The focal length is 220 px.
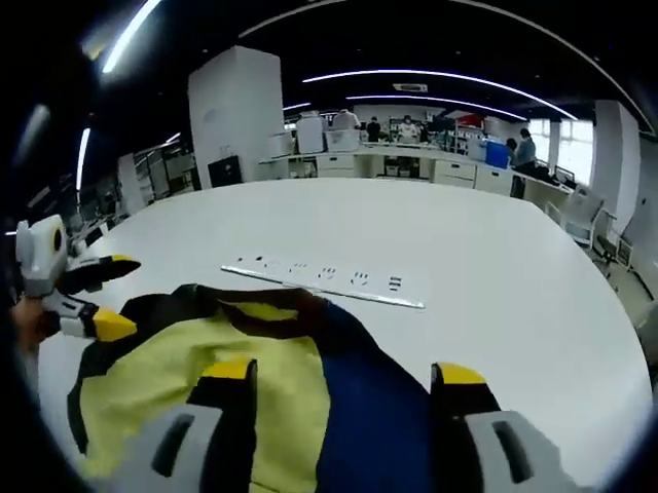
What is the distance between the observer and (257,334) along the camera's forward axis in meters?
0.18

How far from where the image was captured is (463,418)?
0.171 feet

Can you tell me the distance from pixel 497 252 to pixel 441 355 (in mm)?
237

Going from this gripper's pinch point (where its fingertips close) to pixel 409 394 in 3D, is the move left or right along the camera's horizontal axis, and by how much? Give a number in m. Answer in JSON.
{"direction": "right", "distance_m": 0.036}

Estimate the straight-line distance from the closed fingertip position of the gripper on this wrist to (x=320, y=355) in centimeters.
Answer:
4.5

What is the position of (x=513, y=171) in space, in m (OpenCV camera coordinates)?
(1.634, -0.873, 1.424)

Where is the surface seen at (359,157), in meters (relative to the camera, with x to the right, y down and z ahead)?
(0.188, -1.065, 1.996)

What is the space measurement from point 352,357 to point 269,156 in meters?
2.45

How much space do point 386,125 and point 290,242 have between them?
19.830 feet

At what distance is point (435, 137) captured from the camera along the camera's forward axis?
4185mm

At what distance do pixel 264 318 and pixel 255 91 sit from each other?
9.884 feet

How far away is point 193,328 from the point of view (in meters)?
0.19

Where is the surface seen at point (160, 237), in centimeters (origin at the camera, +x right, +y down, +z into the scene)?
(-51.7, -7.3, 46.2)

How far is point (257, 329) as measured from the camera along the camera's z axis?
189mm

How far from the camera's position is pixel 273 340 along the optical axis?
0.17 metres

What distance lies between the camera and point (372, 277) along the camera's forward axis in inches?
10.24

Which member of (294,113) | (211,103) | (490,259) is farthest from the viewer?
(294,113)

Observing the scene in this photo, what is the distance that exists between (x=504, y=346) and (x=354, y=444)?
0.528 ft

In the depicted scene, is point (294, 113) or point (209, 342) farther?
point (294, 113)

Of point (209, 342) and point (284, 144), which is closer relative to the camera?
point (209, 342)

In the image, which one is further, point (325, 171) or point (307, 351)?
point (325, 171)

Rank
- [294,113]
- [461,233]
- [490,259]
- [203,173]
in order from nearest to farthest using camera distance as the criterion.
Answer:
1. [490,259]
2. [461,233]
3. [203,173]
4. [294,113]

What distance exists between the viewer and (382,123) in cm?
493.2

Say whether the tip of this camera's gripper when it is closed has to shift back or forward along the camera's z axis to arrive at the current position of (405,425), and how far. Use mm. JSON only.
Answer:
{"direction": "back", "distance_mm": 21}

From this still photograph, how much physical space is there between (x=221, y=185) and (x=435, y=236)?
2.52m

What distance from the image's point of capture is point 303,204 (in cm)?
52.5

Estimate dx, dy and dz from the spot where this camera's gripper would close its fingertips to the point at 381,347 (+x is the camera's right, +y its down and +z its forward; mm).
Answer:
(25, 18, 49)
